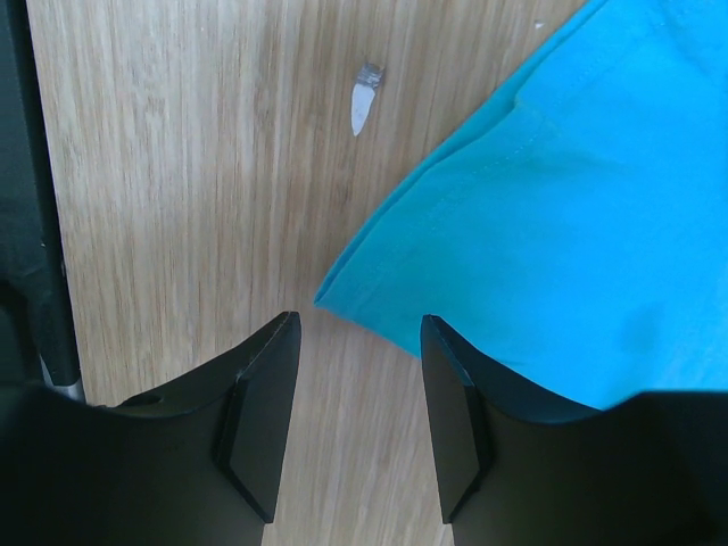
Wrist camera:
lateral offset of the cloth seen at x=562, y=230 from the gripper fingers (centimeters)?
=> 7.9 centimeters right
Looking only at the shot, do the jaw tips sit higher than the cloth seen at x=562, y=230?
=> no
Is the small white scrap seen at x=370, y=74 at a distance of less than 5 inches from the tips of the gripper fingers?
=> yes
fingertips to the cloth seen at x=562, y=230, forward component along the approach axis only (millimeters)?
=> approx. 41 millimeters
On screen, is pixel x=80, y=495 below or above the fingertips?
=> below
